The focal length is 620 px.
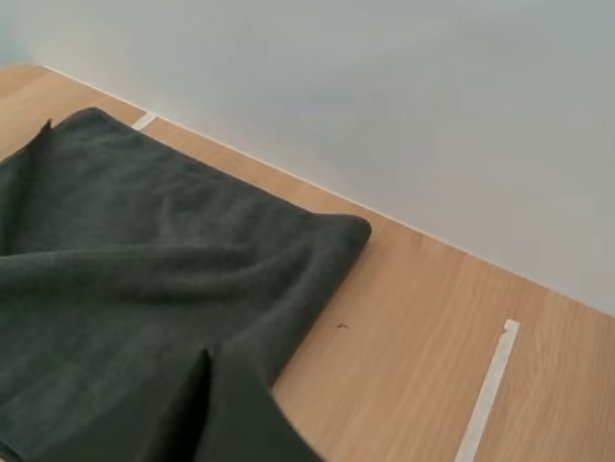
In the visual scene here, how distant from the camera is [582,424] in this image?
0.50 meters

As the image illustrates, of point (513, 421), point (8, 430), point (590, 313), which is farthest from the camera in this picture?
point (590, 313)

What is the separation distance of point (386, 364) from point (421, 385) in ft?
0.11

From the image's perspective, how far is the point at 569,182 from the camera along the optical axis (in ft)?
1.70

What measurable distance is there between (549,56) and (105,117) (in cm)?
46.8

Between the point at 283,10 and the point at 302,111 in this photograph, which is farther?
the point at 302,111

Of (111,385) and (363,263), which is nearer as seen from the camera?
(111,385)

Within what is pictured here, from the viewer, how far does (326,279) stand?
0.56 m

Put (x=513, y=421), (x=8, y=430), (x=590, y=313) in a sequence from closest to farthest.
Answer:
(x=8, y=430) < (x=513, y=421) < (x=590, y=313)

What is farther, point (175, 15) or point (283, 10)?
point (175, 15)

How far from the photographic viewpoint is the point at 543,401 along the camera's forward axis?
51.0cm

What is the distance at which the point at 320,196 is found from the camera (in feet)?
2.14

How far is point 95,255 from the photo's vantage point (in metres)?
0.52

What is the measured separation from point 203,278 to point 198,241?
0.158 feet

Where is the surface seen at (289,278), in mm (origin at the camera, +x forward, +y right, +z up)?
(567, -16, -42)

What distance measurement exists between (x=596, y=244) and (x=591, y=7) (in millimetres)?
211

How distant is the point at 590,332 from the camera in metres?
0.56

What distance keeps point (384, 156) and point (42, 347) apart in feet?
1.12

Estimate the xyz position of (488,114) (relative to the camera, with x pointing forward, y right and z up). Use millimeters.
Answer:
(514, 149, 97)

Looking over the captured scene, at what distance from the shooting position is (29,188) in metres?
0.59

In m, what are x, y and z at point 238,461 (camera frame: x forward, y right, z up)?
(0.072, -0.008, -0.026)

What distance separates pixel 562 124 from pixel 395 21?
155 millimetres

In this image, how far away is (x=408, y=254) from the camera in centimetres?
60.9
